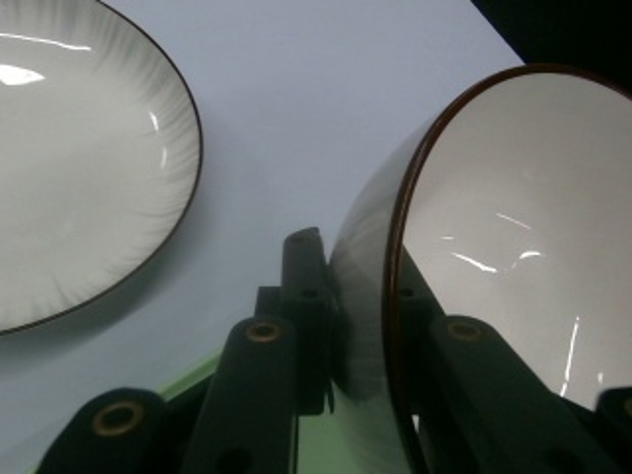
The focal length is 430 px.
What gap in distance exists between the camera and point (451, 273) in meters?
0.130

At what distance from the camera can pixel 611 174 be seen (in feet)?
0.353

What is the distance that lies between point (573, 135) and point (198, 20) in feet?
0.821

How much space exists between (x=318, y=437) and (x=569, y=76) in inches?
6.77

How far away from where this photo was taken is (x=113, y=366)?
178mm

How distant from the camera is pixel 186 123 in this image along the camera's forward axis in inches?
8.21

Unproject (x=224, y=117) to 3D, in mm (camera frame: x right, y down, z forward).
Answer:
(-55, -71, 253)

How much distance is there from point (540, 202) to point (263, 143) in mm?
173

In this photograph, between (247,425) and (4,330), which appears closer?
(247,425)

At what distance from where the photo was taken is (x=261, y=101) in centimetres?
27.0

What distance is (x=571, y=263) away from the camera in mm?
118

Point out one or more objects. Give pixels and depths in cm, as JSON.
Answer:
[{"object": "bowl", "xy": [559, 247], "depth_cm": 12.0}, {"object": "plate", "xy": [16, 168], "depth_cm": 19.0}]

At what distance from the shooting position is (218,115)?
0.252 metres

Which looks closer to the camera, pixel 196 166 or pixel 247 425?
pixel 247 425

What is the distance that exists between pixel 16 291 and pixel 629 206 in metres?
0.207

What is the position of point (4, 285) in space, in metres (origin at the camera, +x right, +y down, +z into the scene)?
(-0.125, 0.020, 0.166)

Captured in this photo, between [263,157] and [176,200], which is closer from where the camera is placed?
[176,200]

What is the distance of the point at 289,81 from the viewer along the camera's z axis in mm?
287
